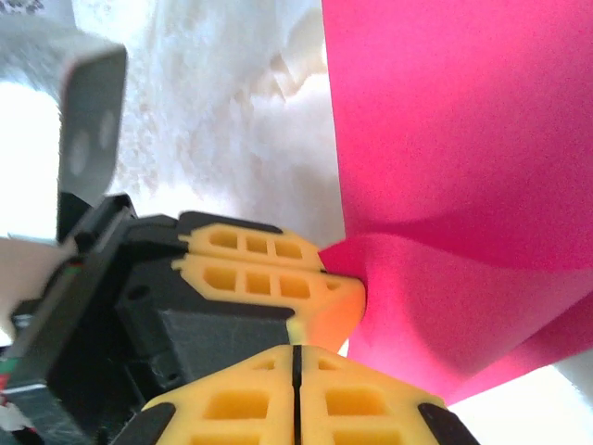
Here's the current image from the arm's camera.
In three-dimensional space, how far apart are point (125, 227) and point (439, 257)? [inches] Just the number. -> 3.9
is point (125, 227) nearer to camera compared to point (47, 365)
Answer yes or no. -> no
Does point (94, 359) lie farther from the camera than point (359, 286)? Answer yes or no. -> no
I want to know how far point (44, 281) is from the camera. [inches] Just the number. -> 4.3
